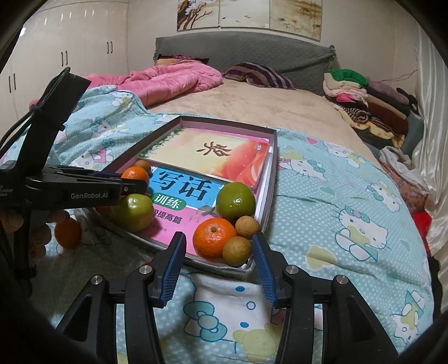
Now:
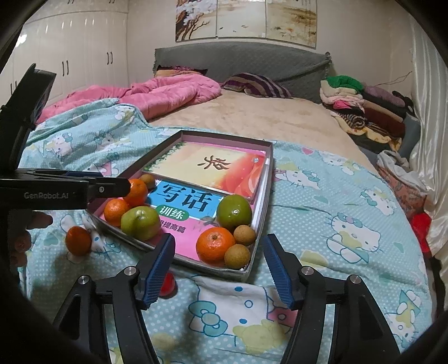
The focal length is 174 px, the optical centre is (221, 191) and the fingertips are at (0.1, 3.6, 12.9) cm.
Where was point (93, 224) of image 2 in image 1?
[84, 214]
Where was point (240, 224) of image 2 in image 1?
[242, 215]
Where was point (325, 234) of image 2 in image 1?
[333, 228]
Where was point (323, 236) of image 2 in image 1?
[331, 231]
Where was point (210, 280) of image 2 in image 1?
[208, 278]
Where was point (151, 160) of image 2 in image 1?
[147, 145]
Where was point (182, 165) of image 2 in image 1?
[180, 151]
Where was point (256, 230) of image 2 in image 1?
[260, 222]
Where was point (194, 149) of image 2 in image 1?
[193, 135]
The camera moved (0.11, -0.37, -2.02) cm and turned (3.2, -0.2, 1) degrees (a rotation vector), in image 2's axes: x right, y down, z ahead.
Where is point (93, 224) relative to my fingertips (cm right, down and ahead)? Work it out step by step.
Match in image 1: (84, 214)
Lens distortion: too large to triangulate
Depth by eye ~ 20.3 cm
Right of the camera ~ -19.0 cm
Down from the camera ~ 4.9 cm
Offset = (right, down, depth) - fingertips = (-19.0, 4.9, 20.3) - (0.1, 3.6, 12.9) = (-19.1, 1.3, 7.4) cm
Between the fingers? no
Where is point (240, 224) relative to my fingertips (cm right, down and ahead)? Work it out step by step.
Match in image 1: (242, 215)
Lens distortion: small
Corrected for the turn = (242, 215) rotated by (-3.2, 0.2, -1) degrees = (243, 225)
Shift in x = 243 - 240 = 3 px, too small to triangulate
Depth by eye ~ 18.3 cm
Right of the camera = (x - centre x) * depth / focal length = (240 - 221) * 18.3 / 174 = 2.0 cm
Down from the camera = (y - centre y) * depth / focal length = (224 - 191) * 18.3 / 174 = 3.5 cm
Offset = (right, down, depth) - fingertips = (2.0, 3.5, 18.3) - (0.1, 3.6, 12.9) = (1.9, -0.1, 5.4) cm
Between the fingers? no
